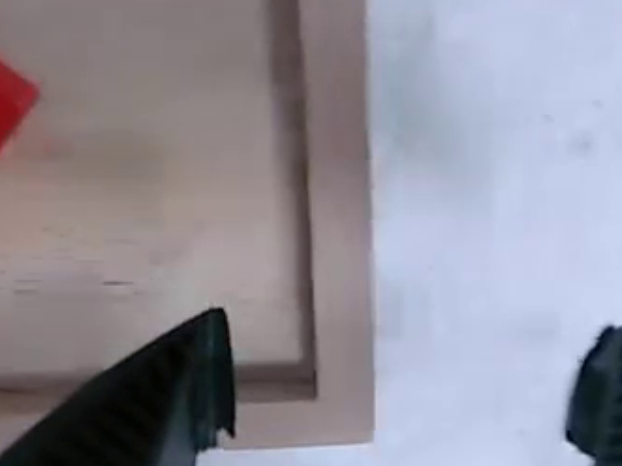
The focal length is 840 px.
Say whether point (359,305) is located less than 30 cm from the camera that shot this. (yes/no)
Yes
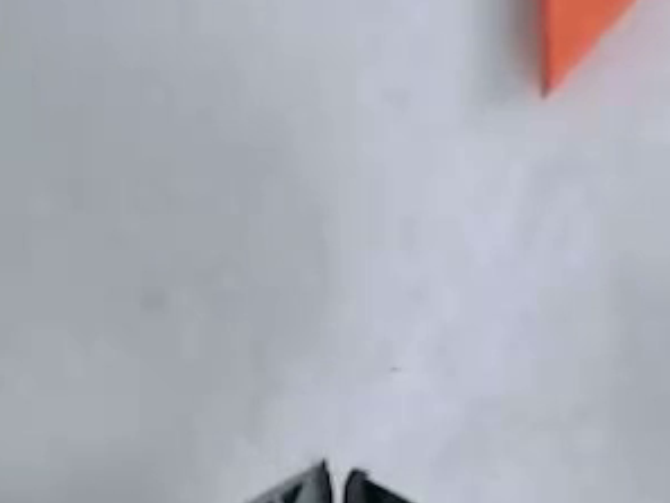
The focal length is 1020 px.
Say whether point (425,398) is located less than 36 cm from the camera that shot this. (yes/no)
Yes
